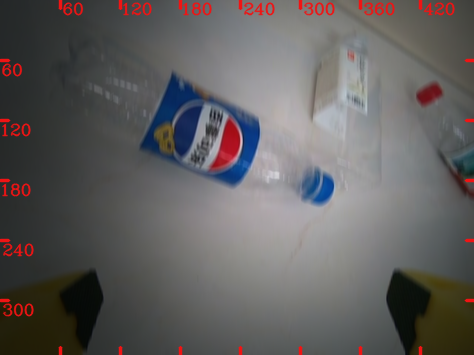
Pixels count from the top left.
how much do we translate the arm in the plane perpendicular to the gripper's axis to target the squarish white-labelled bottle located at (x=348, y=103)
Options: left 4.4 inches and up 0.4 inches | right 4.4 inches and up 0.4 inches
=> right 4.4 inches and up 0.4 inches
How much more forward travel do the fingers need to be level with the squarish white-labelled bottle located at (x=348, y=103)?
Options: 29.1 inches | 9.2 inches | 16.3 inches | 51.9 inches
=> 9.2 inches
